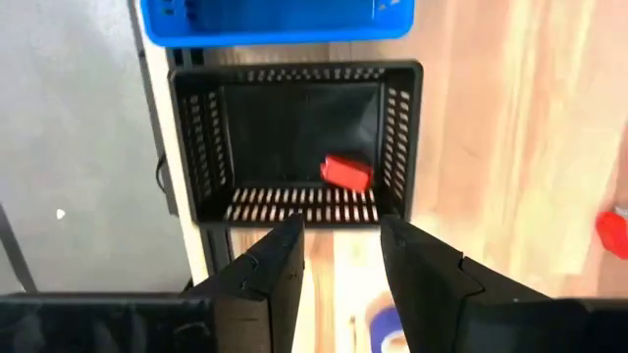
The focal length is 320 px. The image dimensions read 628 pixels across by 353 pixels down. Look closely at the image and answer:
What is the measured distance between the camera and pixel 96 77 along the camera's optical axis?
98.3 cm

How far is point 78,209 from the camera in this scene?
3.767 ft

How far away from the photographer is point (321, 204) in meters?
0.245

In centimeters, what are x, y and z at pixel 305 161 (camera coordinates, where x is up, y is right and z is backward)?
(1.5, -0.9, -26.2)

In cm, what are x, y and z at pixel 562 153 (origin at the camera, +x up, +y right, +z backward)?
(2.0, 19.4, -24.7)

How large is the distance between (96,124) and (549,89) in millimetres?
1203

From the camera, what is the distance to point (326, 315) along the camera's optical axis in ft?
1.042

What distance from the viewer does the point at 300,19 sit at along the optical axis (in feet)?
0.736

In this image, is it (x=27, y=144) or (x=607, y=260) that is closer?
(x=607, y=260)

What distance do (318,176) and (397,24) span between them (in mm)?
130

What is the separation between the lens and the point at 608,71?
22.5 cm

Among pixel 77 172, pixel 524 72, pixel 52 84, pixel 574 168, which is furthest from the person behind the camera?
pixel 77 172

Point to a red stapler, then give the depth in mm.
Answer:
(345, 171), 241 mm

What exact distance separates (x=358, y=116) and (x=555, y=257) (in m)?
0.218

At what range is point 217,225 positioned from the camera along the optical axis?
0.742 feet

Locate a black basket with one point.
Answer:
(197, 147)

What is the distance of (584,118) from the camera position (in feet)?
0.778

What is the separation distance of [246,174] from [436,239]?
0.206 meters

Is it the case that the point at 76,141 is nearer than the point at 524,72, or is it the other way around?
the point at 524,72
